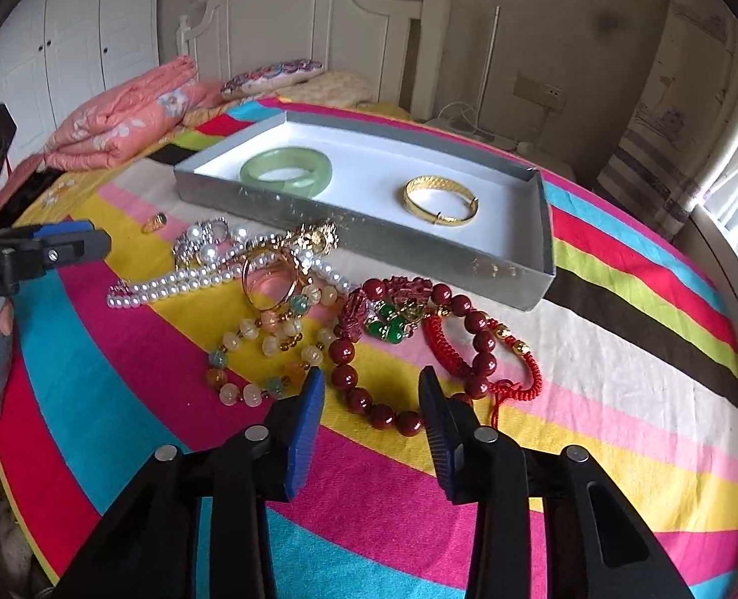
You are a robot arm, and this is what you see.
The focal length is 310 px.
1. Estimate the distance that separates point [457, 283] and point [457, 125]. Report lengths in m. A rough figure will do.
0.90 meters
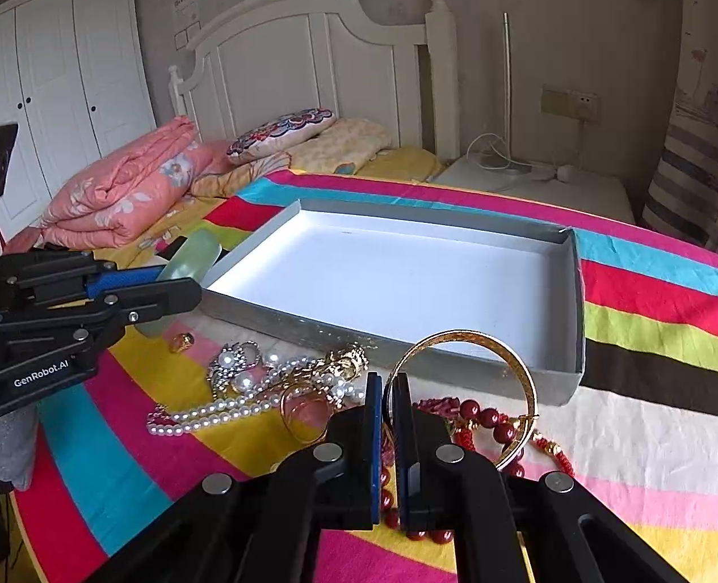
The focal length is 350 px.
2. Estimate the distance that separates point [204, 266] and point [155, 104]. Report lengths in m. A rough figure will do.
2.34 meters
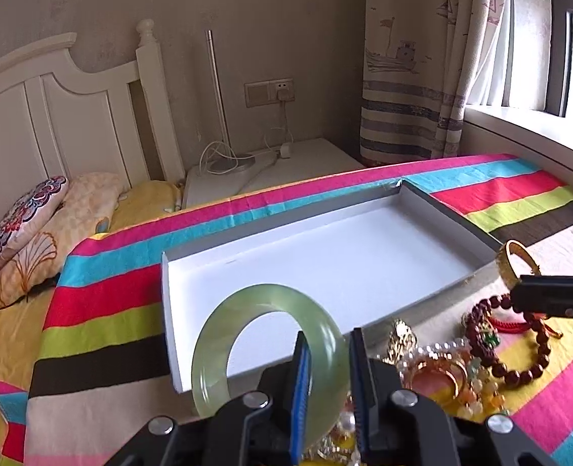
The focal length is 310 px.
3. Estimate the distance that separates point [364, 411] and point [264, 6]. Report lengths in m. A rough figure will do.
1.13 meters
